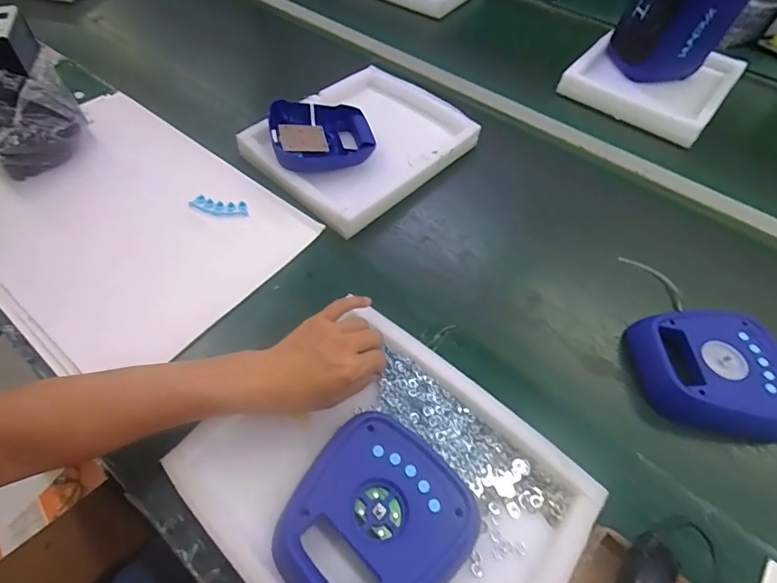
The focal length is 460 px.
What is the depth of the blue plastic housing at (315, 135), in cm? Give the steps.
Endpoints: (270, 134), (375, 142)
Physical size ≈ 18.8 cm
Size in pixels = √((375 − 270)² + (142 − 134)²) = 105 px
Depth = focal length × physical size / size in pixels = 460 × 18.8 / 105 = 82.4 cm
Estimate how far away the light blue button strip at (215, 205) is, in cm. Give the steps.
Endpoints: (188, 202), (248, 211)
Physical size ≈ 9.9 cm
Size in pixels = √((248 − 188)² + (211 − 202)²) = 61 px
Depth = focal length × physical size / size in pixels = 460 × 9.9 / 61 = 74.7 cm
